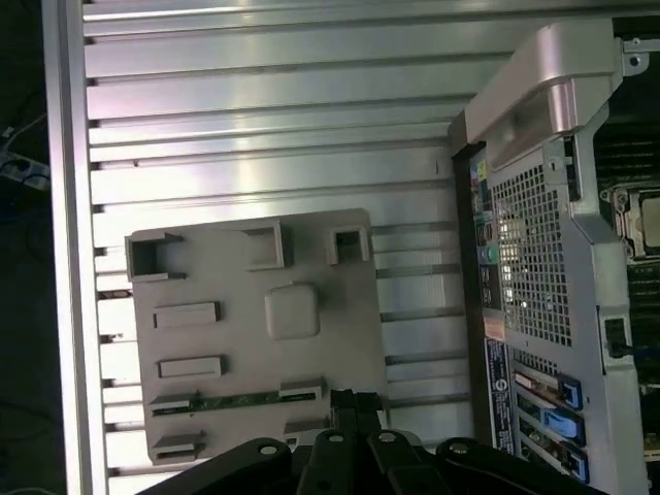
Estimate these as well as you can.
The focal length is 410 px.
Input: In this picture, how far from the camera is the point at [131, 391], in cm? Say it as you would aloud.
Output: Thirty-seven centimetres
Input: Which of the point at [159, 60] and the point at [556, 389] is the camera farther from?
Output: The point at [159, 60]
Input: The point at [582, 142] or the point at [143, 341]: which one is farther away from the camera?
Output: The point at [143, 341]
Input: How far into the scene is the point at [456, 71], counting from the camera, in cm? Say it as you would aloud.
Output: Thirty-eight centimetres
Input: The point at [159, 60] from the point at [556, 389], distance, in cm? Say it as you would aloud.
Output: Forty-two centimetres
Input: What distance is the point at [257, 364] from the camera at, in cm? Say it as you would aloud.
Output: Thirty-six centimetres
